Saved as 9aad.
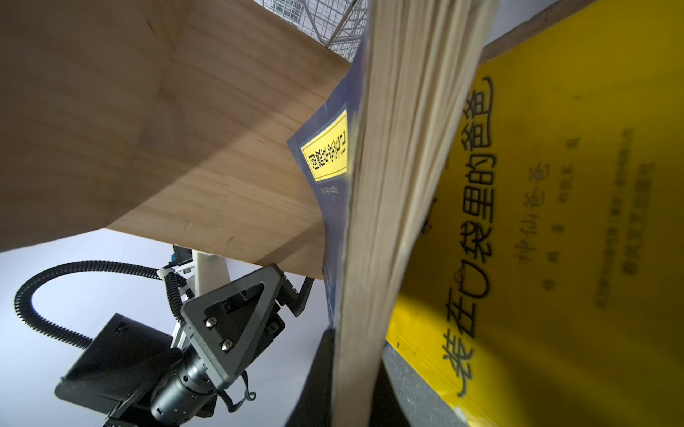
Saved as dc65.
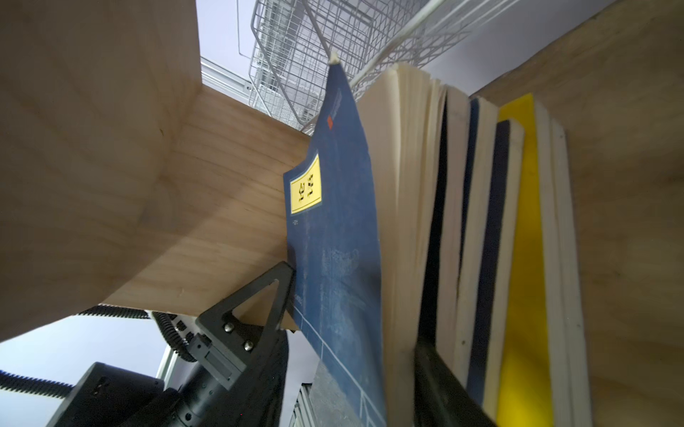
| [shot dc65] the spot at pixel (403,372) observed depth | 8 cm |
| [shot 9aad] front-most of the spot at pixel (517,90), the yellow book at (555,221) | The yellow book at (555,221) |
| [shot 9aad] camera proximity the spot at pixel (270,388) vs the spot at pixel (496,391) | The spot at pixel (496,391) |
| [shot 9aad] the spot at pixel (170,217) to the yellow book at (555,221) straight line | 23 cm |
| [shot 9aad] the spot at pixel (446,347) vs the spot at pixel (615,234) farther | The spot at pixel (446,347) |
